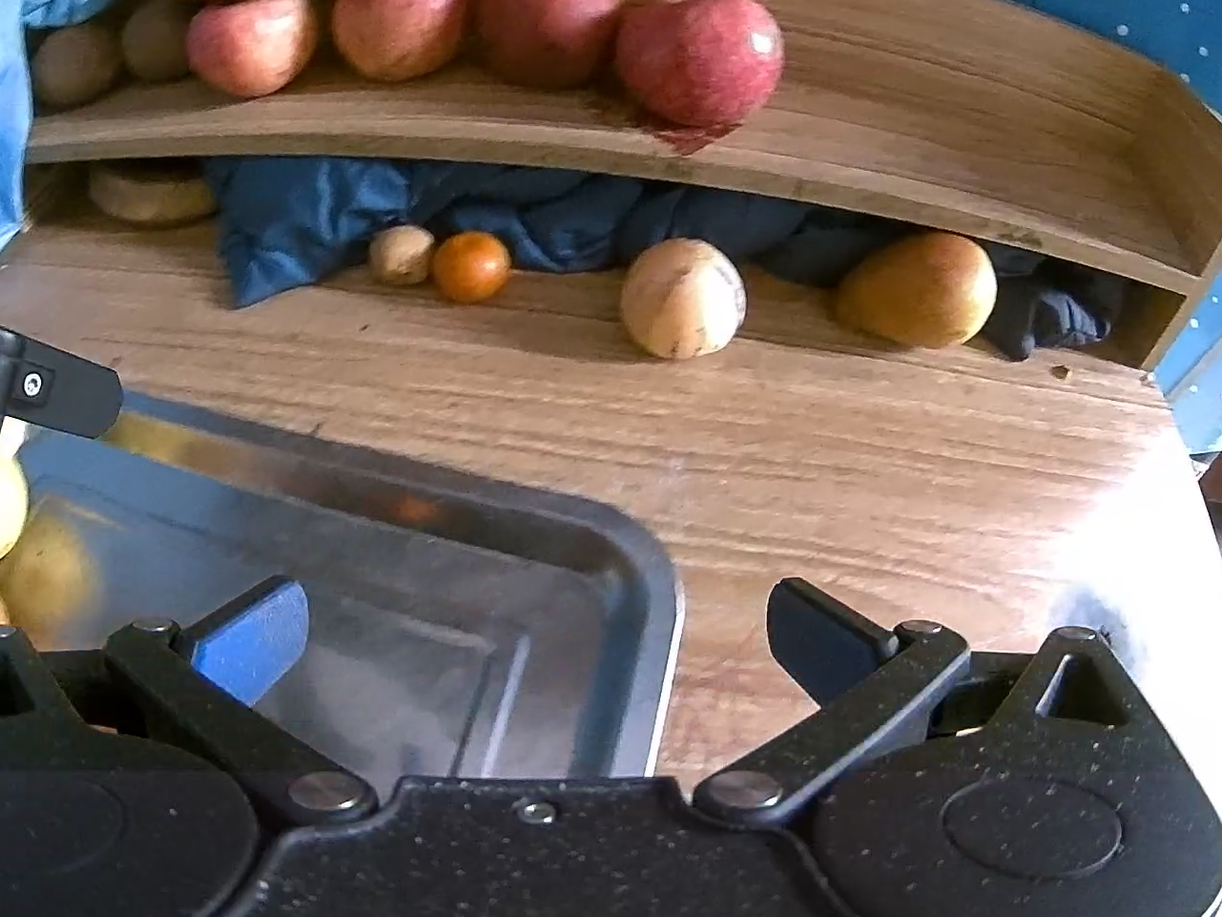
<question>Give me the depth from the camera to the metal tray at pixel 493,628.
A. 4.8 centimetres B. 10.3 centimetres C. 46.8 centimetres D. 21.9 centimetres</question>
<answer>D</answer>
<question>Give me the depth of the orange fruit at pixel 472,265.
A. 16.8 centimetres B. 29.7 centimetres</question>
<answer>B</answer>
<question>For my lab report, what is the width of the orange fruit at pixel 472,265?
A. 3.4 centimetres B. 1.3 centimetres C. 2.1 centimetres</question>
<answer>A</answer>
